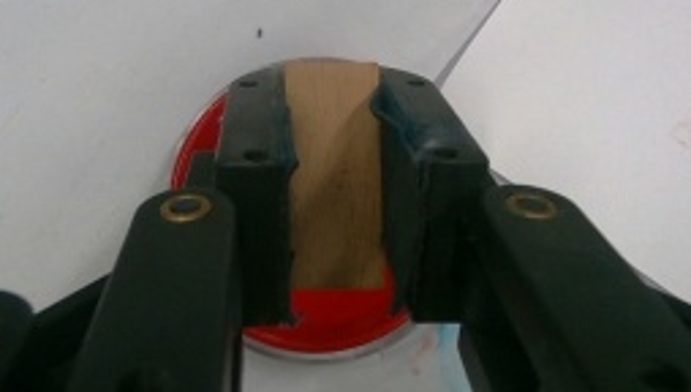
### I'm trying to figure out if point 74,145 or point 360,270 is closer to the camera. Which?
point 360,270

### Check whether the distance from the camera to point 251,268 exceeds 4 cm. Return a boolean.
true

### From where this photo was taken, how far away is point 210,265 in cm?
6.7

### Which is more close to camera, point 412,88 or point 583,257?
point 583,257

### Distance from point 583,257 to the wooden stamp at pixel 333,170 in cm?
4.4

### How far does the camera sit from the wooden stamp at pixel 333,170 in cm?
10.2

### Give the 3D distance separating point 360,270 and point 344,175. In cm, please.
1.7

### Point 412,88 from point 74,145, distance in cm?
11.4

